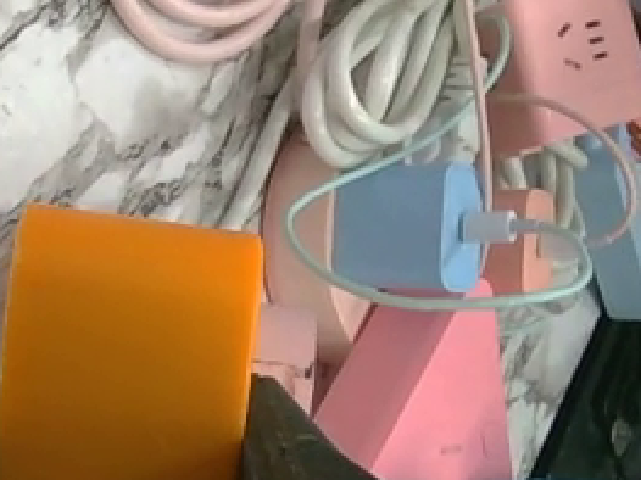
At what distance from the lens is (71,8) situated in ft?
0.903

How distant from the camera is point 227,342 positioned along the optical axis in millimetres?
114

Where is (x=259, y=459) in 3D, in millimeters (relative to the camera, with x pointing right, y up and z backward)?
(-7, -25, -109)

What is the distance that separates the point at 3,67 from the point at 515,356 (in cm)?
36.8

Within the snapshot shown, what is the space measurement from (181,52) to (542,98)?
0.151 m

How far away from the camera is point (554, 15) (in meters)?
0.386

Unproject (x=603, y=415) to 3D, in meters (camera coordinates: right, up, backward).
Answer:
(0.180, -0.114, -0.647)

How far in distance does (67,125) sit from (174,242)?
0.173 metres

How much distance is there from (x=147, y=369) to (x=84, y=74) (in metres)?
0.186

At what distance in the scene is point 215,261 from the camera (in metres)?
0.114

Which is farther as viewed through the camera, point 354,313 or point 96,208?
point 354,313

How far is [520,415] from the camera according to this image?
55.1 cm

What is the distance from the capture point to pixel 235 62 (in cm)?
34.0

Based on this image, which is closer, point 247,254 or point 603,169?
point 247,254

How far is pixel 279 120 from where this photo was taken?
1.160 feet

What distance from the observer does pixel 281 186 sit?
1.141 ft

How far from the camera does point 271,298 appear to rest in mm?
351

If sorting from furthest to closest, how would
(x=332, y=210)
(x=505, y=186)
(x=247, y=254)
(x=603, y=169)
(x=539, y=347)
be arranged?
(x=539, y=347) > (x=603, y=169) > (x=505, y=186) > (x=332, y=210) > (x=247, y=254)

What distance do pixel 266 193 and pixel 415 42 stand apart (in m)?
0.076

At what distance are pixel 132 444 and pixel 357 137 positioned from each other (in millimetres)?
227

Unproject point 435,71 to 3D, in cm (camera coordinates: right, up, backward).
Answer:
(3.9, 6.0, -35.3)

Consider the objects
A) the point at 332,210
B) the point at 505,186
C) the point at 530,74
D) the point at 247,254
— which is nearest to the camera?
the point at 247,254
